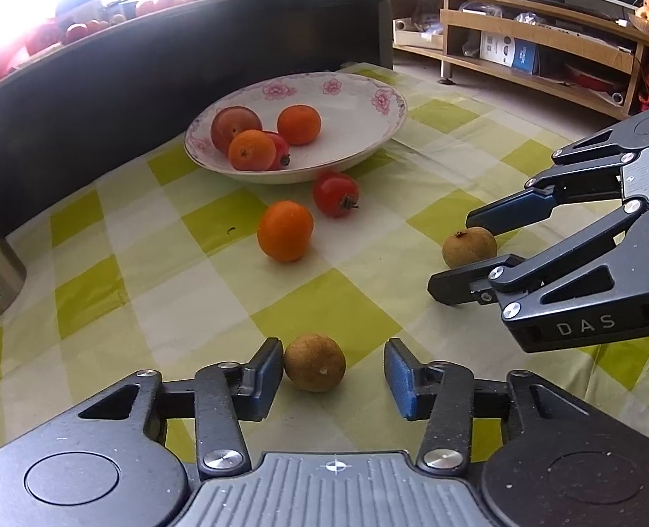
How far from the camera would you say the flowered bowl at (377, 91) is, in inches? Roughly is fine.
About 12 in.
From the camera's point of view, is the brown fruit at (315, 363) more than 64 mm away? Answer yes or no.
Yes.
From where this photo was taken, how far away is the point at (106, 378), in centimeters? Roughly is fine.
About 17 cm.
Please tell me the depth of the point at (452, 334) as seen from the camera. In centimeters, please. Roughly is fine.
About 17 cm.
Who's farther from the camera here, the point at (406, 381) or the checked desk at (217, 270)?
The checked desk at (217, 270).
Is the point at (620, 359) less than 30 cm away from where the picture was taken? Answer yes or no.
Yes.
